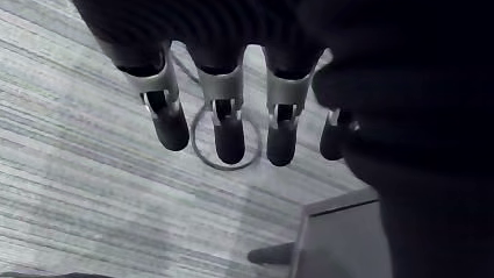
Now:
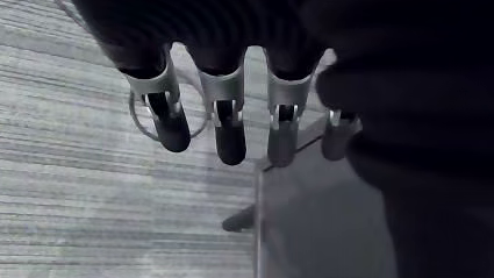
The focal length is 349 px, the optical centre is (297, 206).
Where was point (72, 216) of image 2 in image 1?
[114, 216]
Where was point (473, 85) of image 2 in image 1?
on the gripper
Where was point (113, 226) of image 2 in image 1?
[148, 233]
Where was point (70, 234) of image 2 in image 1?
[107, 232]
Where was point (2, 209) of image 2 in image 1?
[54, 195]
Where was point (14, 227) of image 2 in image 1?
[59, 214]
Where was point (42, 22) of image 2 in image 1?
hidden
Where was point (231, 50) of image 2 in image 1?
on the gripper
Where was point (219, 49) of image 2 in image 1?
on the gripper
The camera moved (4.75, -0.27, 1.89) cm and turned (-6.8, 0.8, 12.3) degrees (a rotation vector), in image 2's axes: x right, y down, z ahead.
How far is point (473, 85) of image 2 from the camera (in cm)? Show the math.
Same point in image 1: it moves with the camera, so can't triangulate
Estimated depth ≈ 4.5 cm
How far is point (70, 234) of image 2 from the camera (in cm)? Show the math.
Same point in image 1: (107, 232)
Lens distortion: small
Without the rotation = (107, 232) rotated by (6.8, -0.8, -12.3) degrees = (108, 231)
Disparity in x = 108 − 70 = 38 px
Pixels from centre = 108 − 297 = -189 px
Depth = (focal length × move right − pixels from centre × move ahead) / disparity = (349 × 4.75 − (-189) × 1.89) / 38 = (1657.75 − (-357.21)) / 38 = 2014.96 / 38 = 53.0 cm
